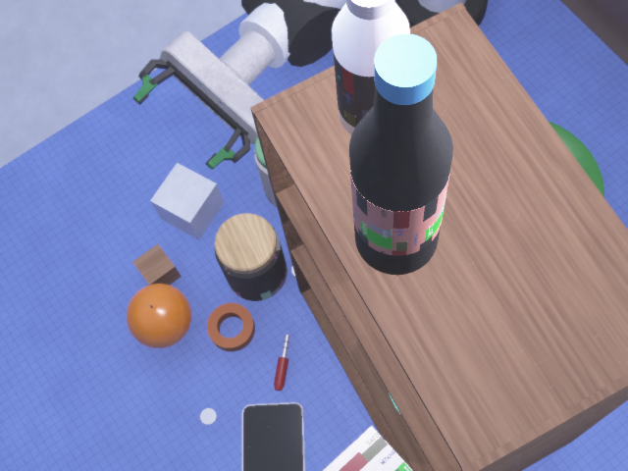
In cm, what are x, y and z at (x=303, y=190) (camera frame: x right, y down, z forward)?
(-0.8, -3.3, 66.1)

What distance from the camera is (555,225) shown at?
638mm

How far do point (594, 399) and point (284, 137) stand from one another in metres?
0.291

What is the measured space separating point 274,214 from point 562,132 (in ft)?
1.270

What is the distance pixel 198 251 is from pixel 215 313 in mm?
95

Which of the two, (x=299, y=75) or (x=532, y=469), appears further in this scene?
(x=299, y=75)

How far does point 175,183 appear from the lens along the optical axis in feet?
3.666

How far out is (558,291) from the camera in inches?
24.39

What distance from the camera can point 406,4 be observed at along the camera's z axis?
4.010ft

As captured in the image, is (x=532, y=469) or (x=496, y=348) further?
(x=532, y=469)

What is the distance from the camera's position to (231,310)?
1.095 metres

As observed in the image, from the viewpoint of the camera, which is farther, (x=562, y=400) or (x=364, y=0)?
(x=562, y=400)

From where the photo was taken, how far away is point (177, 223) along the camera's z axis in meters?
1.136

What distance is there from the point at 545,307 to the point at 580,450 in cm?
47.7

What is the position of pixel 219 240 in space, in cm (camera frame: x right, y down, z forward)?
(-10.9, 0.6, 102.7)

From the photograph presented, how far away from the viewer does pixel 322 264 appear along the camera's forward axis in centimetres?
80.0

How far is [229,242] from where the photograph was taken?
1025 millimetres
